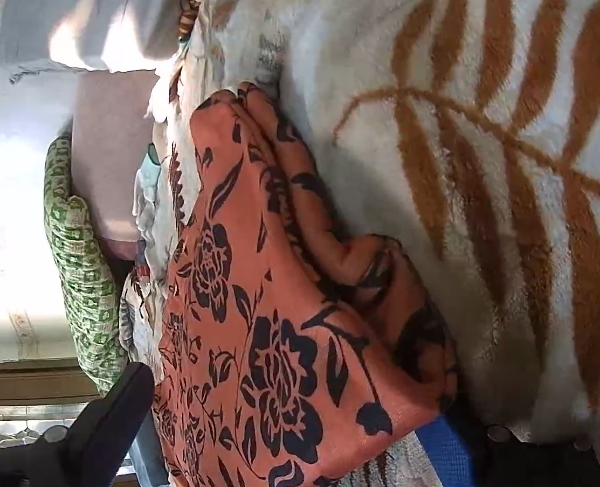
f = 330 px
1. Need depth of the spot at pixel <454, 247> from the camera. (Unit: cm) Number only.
9.0
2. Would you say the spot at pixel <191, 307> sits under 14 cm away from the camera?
Nope.
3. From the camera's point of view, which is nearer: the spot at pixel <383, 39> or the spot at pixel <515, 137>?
spot at pixel <515, 137>
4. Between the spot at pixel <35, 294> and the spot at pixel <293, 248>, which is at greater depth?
spot at pixel <35, 294>
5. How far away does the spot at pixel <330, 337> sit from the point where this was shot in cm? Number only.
10.3
